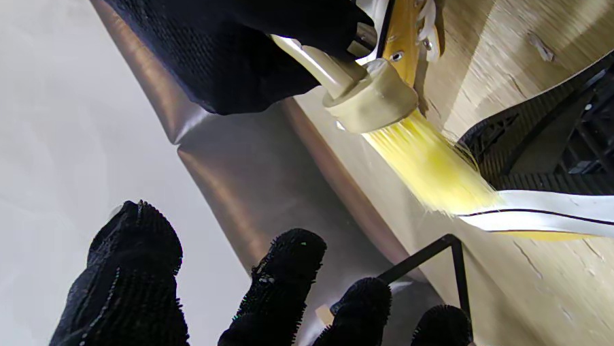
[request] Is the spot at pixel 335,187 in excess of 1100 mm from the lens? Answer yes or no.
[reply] no
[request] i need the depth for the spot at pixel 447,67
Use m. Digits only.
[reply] 0.278
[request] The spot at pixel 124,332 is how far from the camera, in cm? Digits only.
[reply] 6.3
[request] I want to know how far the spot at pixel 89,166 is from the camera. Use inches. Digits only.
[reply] 24.5
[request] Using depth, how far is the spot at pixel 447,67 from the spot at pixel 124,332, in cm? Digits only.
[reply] 27.2
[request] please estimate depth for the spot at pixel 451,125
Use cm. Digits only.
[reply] 30.7
